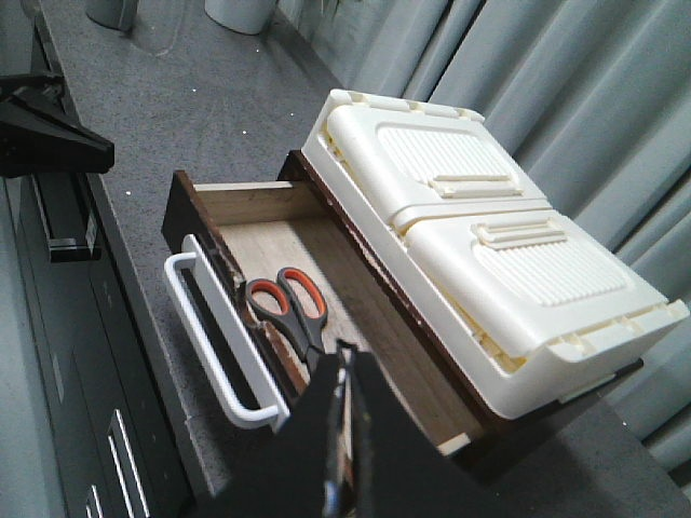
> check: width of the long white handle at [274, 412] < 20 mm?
No
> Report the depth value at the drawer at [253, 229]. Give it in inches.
22.1 in
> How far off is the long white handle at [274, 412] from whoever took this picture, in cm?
36.7 cm
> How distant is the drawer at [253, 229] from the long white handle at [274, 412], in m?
0.242 m
